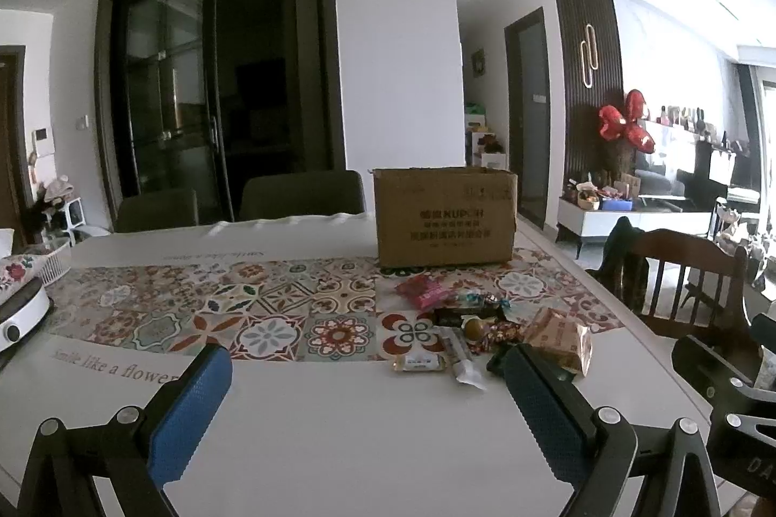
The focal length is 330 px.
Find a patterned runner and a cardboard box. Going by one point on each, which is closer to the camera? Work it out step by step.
Patterned runner: pixel (243, 310), depth ≈ 45.0 cm
Cardboard box: pixel (444, 217), depth ≈ 50.5 cm
Depths: 45.0 < 50.5
Closer to the camera: patterned runner
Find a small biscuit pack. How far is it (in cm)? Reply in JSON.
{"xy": [419, 361], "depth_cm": 33.3}
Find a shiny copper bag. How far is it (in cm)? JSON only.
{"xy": [559, 339], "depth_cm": 29.9}
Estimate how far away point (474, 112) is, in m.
3.968
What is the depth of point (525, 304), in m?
0.417
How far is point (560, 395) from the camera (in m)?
0.072
